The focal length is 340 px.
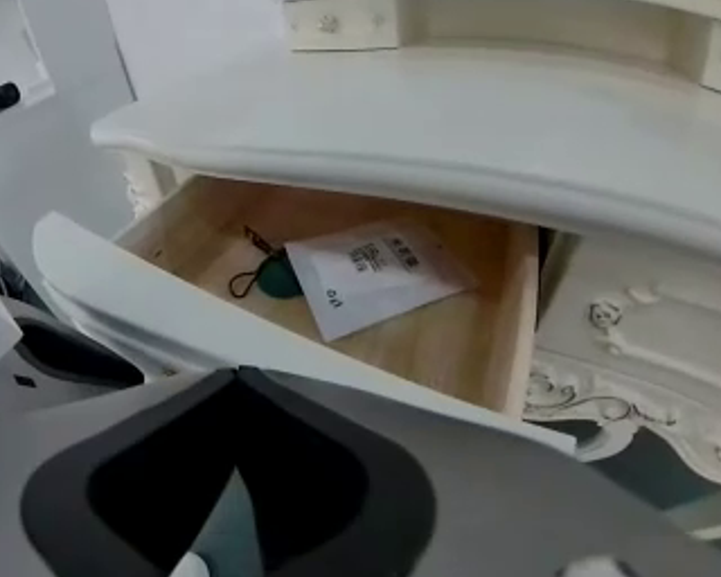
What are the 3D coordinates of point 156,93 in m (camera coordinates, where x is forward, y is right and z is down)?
(0.349, -0.265, -0.259)

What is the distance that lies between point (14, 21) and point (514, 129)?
5.867 feet

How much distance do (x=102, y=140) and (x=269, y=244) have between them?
232 mm

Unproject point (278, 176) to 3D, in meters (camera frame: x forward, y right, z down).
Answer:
(0.222, -0.055, -0.077)

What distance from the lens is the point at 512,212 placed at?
0.644 feet

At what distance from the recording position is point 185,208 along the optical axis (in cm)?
30.0

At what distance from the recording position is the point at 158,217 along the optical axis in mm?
270

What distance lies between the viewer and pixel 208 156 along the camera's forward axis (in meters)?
0.226

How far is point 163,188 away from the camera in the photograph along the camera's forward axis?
352 mm

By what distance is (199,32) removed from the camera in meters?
0.560

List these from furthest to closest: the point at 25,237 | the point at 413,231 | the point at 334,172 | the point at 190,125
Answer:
the point at 25,237
the point at 413,231
the point at 190,125
the point at 334,172

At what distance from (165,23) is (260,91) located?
0.599 meters

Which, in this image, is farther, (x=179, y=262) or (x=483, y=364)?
(x=179, y=262)

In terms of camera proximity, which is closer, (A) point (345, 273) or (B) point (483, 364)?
(B) point (483, 364)

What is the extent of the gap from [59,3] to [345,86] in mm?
898

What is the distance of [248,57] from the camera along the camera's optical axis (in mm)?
442

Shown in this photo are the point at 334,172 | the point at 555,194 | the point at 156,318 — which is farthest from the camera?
the point at 334,172

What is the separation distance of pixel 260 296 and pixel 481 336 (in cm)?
18.3

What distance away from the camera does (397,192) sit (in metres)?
0.209

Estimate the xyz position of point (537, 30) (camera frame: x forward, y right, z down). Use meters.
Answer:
(0.385, 0.268, -0.324)

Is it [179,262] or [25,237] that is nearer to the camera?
[179,262]

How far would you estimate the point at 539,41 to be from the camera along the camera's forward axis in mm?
396

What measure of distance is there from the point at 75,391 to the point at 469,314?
0.272 m
